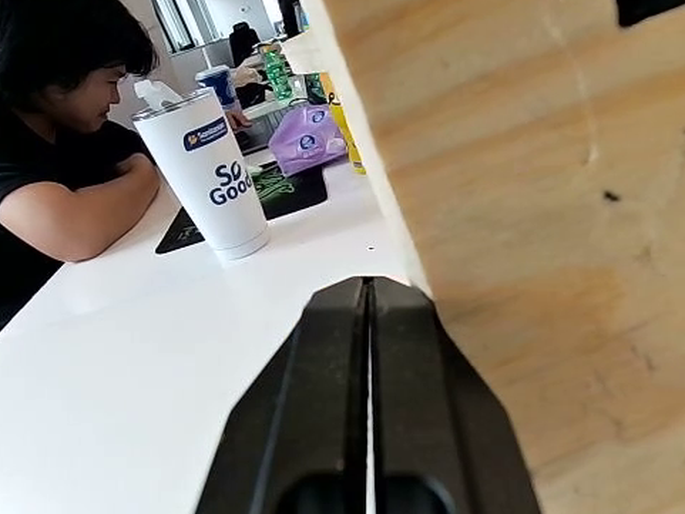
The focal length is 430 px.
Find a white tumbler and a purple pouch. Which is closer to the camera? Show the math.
White tumbler: pixel (188, 135), depth ≈ 41.4 cm
Purple pouch: pixel (305, 140), depth ≈ 66.3 cm
Depths: 41.4 < 66.3
Answer: white tumbler
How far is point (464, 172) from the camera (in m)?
0.076
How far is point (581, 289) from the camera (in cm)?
8.4
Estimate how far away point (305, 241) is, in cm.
47.5
